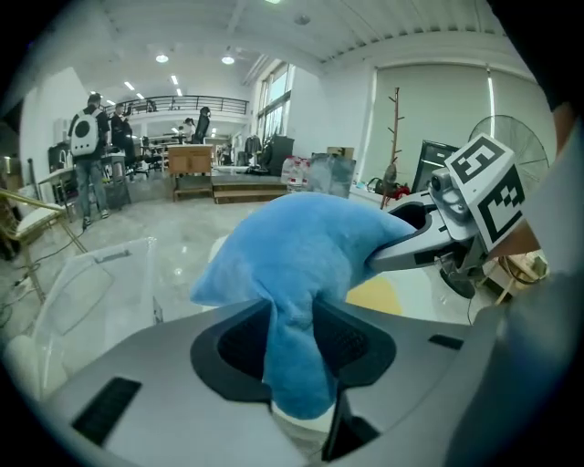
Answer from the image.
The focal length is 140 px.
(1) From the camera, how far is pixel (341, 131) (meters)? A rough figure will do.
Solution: 2.07 m
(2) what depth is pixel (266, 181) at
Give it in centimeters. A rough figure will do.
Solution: 248 cm
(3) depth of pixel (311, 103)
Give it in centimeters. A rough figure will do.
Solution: 250 cm
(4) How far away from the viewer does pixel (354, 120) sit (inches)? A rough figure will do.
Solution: 71 in
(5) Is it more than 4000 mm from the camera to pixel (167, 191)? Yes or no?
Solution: No
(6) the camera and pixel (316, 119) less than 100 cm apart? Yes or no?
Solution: No
